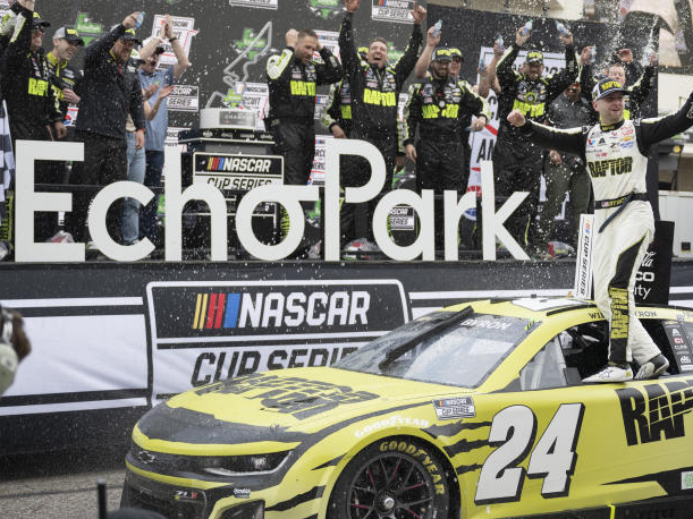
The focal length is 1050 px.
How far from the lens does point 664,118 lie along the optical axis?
7156 millimetres

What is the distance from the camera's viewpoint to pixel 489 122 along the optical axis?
50.4ft

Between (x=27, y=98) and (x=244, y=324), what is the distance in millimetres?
3490

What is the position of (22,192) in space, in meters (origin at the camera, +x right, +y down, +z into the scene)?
(-2.67, -0.56, 8.70)

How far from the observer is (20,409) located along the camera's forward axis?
7847mm

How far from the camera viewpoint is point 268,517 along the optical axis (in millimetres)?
5033

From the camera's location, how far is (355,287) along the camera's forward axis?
924 cm

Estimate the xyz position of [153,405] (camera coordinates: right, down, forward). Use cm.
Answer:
(-152, 115, 834)

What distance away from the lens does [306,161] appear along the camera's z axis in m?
11.3

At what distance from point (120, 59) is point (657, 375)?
6.24 meters

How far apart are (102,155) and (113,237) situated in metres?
0.91

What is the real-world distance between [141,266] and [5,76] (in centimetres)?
306

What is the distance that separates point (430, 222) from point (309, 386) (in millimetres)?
4484

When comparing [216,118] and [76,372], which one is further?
[216,118]

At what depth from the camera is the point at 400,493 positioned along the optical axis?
5.40m

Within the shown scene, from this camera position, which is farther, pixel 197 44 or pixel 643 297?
pixel 197 44

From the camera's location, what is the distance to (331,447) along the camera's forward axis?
519cm

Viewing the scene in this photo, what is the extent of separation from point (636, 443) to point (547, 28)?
38.4ft

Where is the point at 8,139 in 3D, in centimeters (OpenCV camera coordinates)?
(-319, -113, 996)

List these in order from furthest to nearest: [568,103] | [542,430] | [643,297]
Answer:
[568,103] → [643,297] → [542,430]

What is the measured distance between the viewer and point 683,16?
3843 cm

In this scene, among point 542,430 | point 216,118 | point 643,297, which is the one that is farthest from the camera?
point 216,118

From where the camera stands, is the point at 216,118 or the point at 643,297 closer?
the point at 643,297
